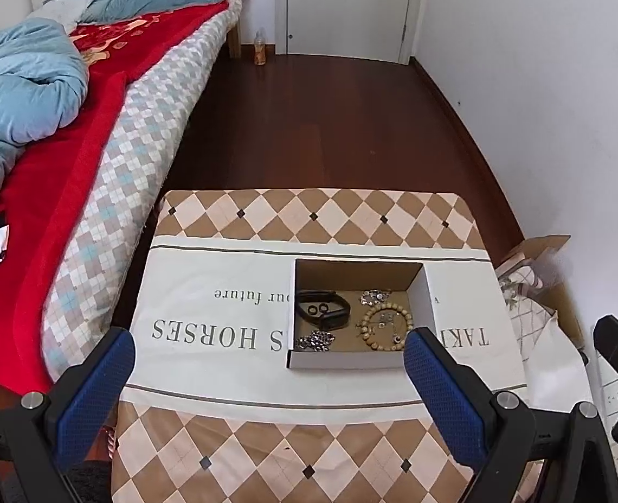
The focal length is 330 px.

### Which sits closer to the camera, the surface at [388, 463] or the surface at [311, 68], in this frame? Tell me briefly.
The surface at [388, 463] is closest.

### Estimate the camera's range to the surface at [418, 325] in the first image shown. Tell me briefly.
Around 0.423 m.

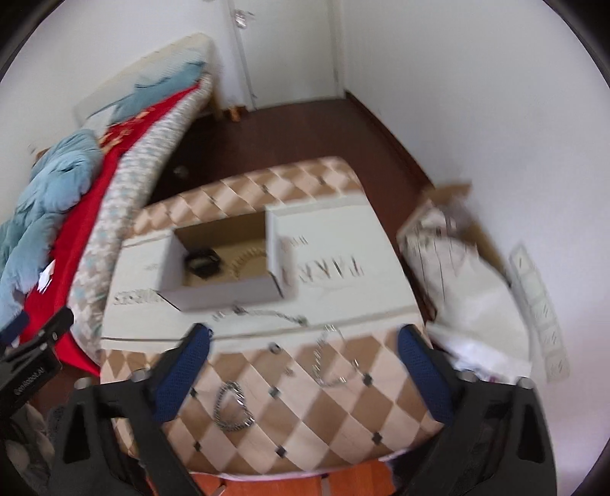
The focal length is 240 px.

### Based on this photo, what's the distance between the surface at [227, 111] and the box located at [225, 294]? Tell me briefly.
Roughly 2.183 m in a straight line.

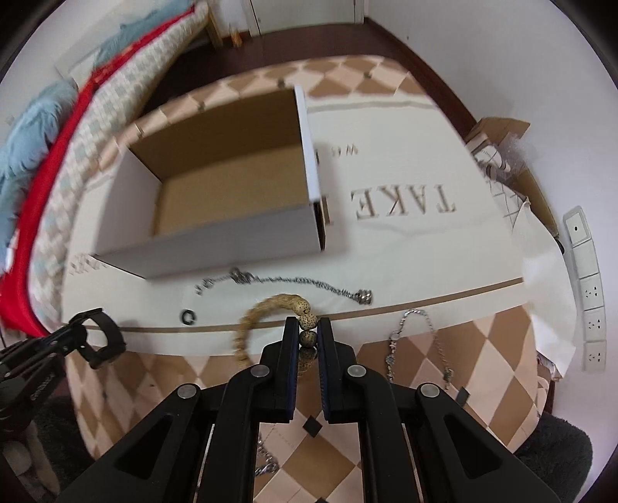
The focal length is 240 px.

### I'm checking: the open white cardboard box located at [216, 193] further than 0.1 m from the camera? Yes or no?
Yes

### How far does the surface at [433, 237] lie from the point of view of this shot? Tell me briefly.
Looks like 0.177 m.

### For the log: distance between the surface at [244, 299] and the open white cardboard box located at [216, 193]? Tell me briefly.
About 0.107 m, straight-line.

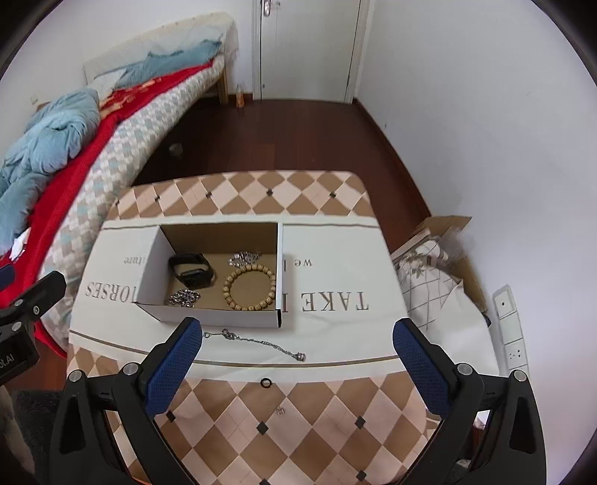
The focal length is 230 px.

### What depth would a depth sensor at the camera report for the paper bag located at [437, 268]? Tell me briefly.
Roughly 0.694 m.

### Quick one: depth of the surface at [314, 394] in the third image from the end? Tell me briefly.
0.263 m from the camera.

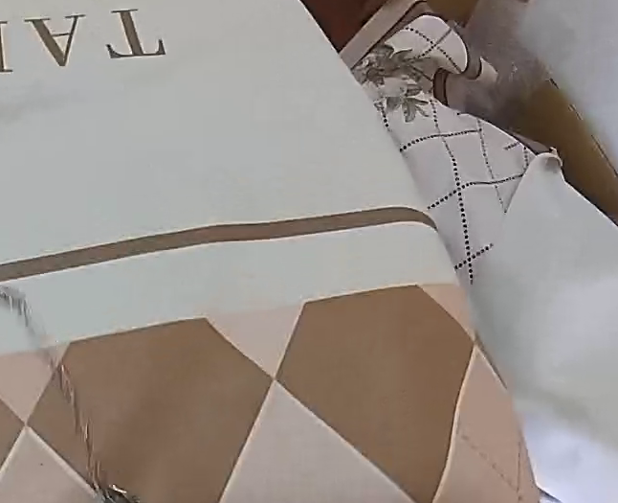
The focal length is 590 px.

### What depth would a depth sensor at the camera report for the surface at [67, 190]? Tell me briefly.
0.151 m from the camera.

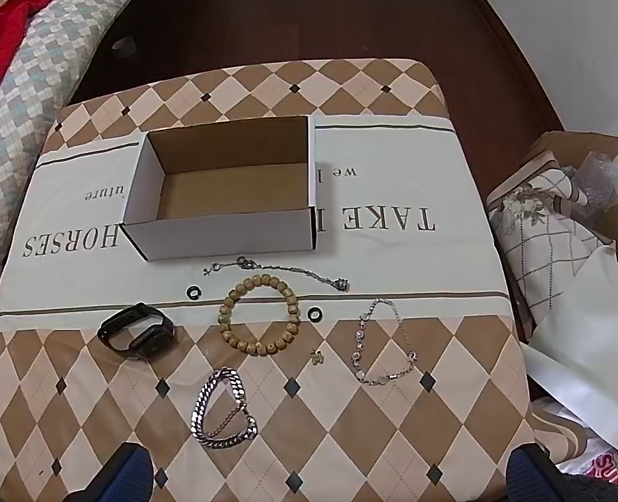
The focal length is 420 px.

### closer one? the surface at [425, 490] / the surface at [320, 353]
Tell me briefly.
The surface at [425, 490], by the look of it.

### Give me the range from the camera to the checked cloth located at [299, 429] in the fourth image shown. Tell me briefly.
Estimated at 0.218 m.

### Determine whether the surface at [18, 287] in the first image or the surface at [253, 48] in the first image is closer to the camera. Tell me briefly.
Looks like the surface at [18, 287] in the first image.

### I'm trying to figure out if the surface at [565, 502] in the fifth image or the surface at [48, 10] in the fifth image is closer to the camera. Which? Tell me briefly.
Going with the surface at [48, 10] in the fifth image.

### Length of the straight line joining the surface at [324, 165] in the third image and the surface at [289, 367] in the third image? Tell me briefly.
Roughly 0.182 m.

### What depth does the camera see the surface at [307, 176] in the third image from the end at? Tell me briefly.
Roughly 0.458 m.

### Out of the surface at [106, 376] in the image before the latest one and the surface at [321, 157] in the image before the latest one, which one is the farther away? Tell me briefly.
The surface at [321, 157] in the image before the latest one is further.

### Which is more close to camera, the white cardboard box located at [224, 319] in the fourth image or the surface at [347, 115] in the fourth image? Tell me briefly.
The closer one is the white cardboard box located at [224, 319] in the fourth image.

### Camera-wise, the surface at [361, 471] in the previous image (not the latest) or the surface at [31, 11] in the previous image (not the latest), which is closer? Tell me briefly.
The surface at [361, 471] in the previous image (not the latest) is closest.

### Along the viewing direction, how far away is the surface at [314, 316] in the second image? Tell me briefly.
Around 0.323 m.

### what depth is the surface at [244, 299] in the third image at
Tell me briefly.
Estimated at 0.181 m.

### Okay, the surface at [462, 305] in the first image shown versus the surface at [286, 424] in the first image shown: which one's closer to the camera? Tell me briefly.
The nearer one is the surface at [286, 424] in the first image shown.

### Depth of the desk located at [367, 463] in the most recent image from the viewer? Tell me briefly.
I'd estimate 0.318 m.

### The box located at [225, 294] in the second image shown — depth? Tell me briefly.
0.310 m.

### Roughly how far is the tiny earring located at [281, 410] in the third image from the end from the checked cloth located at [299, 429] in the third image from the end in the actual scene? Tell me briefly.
0.033 m

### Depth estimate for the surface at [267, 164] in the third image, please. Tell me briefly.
Estimated at 0.213 m.

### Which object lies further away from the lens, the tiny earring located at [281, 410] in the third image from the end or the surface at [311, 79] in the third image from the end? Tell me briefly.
I think the surface at [311, 79] in the third image from the end.

